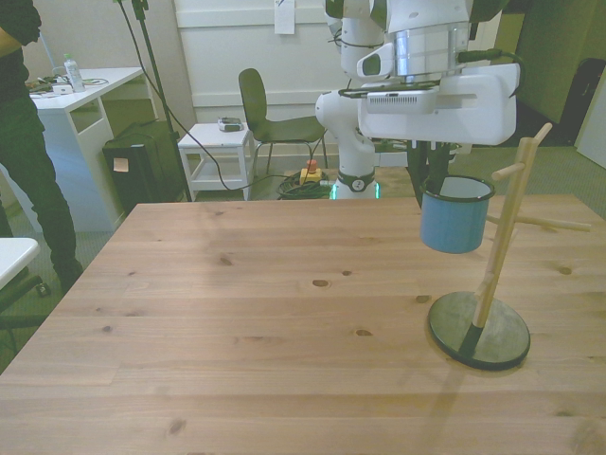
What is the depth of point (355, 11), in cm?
81.0
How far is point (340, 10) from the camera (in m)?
0.808
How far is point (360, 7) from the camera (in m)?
0.797
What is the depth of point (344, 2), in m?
0.790
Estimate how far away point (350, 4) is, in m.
0.793
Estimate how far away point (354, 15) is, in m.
0.824
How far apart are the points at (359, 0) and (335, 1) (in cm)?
5.0
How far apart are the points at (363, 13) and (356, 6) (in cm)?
2.6
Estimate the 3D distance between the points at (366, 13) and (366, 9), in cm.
1.5
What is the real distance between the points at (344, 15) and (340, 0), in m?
0.044
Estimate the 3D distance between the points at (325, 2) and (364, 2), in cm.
8.4
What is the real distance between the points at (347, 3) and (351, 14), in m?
0.033
